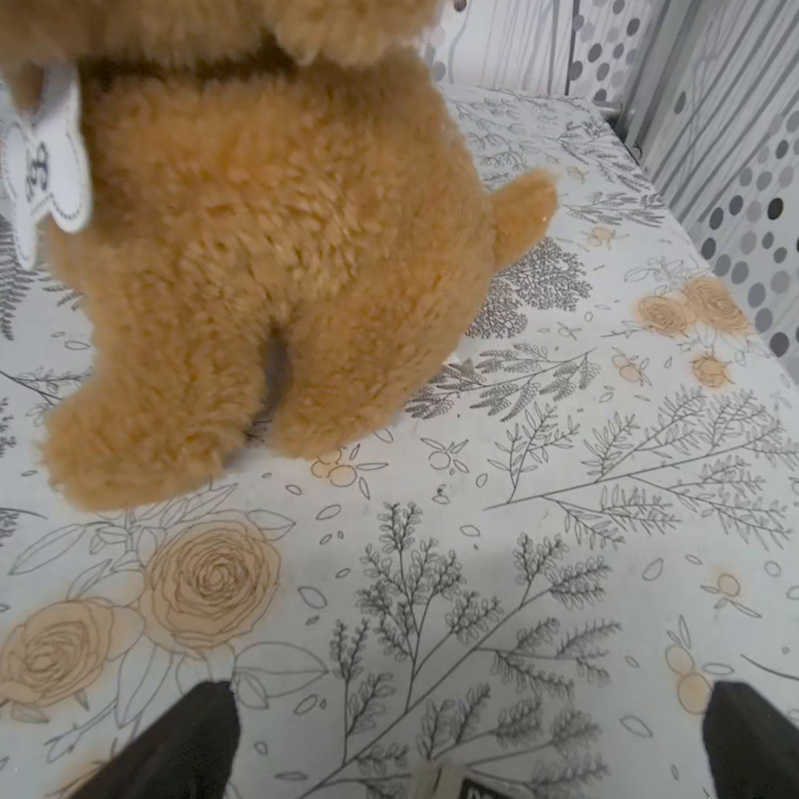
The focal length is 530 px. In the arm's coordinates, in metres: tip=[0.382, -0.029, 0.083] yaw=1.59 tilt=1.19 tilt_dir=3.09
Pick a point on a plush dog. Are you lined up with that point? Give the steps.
Plush dog: pixel (265, 253)
Going straight down, the gripper lands at: (431, 777)
Offset right in the image ≈ -0.060 m
Offset up in the image ≈ 0.098 m
Image right, in the arm's axes = (cos(yaw), sin(yaw)) = (cos(1.59), sin(1.59)) = (-0.019, 1.000)
Image up, in the arm's axes = (-sin(yaw), cos(yaw)) = (-1.000, -0.019)
Move = offset right × image right + offset up × image up = -0.060 × (-0.019, 1.000) + 0.098 × (-1.000, -0.019) = (-0.097, -0.062) m
Target = tip + move = (0.382, -0.029) + (-0.097, -0.062) = (0.285, -0.091) m
Length of the move = √((-0.097)² + (-0.062)²) = 0.115 m
Lined up (within 0.02 m)? 0.115 ≥ 0.02, so no
